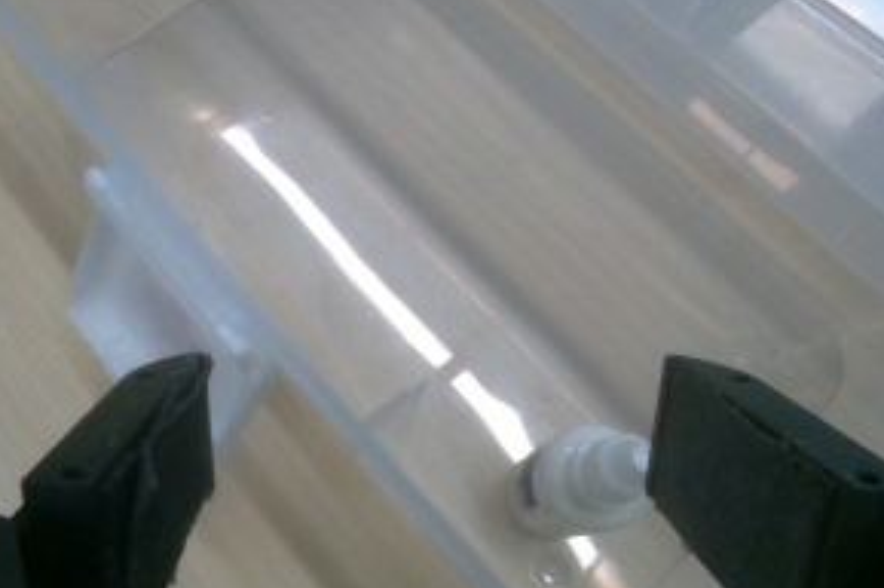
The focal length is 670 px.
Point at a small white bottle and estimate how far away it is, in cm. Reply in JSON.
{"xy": [579, 479], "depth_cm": 18.5}
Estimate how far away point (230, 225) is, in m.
0.26
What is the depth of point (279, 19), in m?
0.29
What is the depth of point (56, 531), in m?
0.07
